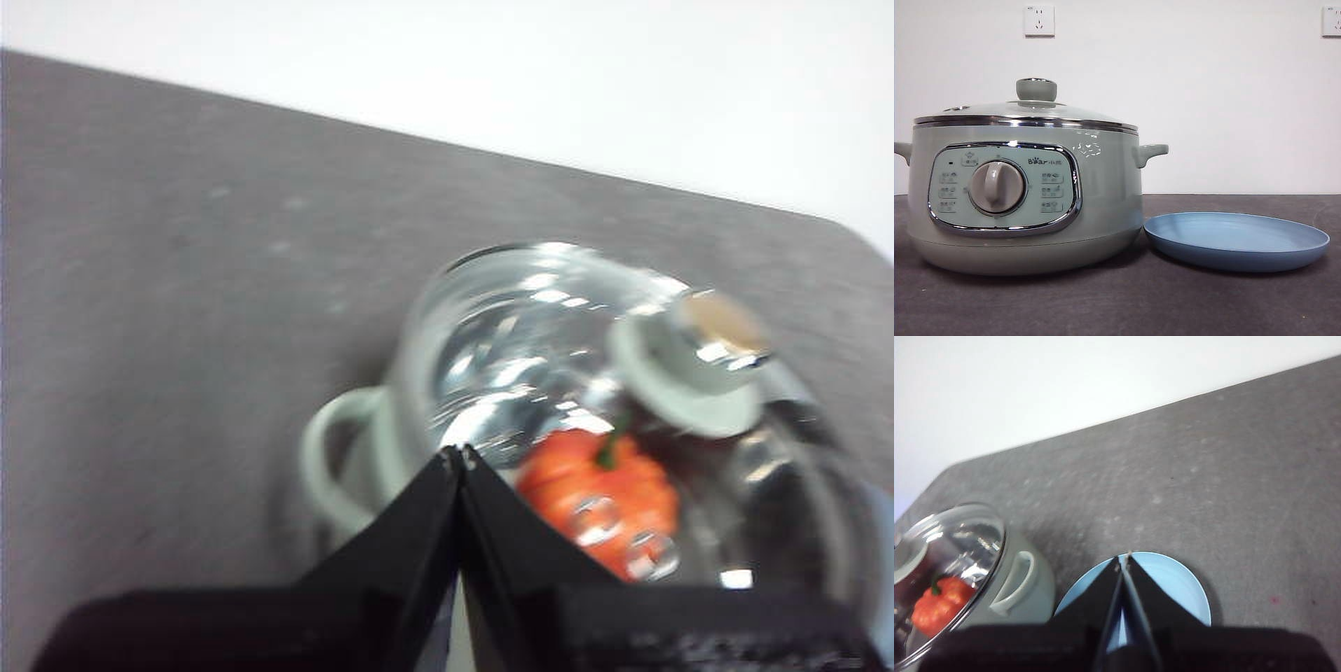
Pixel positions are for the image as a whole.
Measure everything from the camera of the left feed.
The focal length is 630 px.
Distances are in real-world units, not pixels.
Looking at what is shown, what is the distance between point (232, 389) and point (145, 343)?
65 millimetres

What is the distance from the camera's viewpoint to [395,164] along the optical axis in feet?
2.352

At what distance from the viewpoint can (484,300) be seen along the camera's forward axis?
1.118ft

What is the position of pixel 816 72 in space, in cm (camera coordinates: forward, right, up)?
(86.5, 48.8, 35.9)

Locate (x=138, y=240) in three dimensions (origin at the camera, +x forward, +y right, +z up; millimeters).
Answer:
(486, -243, 74)

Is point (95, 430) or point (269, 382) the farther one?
point (269, 382)

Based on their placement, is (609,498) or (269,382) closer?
(609,498)

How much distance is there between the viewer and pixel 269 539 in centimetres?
34.1

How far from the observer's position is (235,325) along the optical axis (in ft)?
1.478

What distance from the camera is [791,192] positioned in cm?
100.6

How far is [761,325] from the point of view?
716 mm

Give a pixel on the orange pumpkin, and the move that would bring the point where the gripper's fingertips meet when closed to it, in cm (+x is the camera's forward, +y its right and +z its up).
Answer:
(600, 490), offset (16.7, 6.7, -4.6)

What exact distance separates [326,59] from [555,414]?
507 mm

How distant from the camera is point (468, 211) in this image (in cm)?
68.9

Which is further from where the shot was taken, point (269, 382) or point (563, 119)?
point (563, 119)

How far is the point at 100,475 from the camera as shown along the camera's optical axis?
337mm

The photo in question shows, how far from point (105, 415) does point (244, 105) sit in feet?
1.493

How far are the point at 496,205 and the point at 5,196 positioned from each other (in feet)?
1.507
